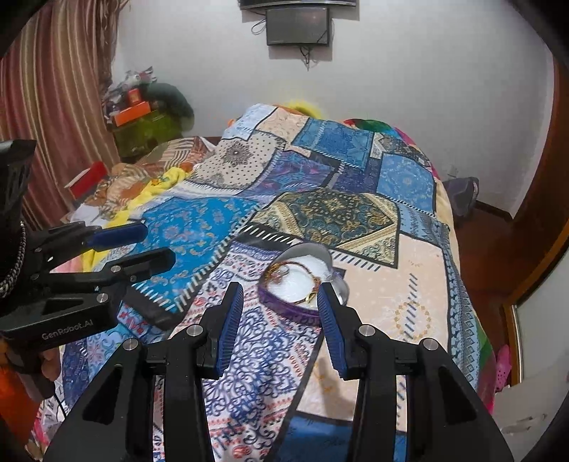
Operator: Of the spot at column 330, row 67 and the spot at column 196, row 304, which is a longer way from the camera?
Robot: The spot at column 330, row 67 is further away.
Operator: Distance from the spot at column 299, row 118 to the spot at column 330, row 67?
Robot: About 0.731m, straight-line.
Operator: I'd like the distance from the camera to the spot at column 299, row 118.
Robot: Close to 0.766m.
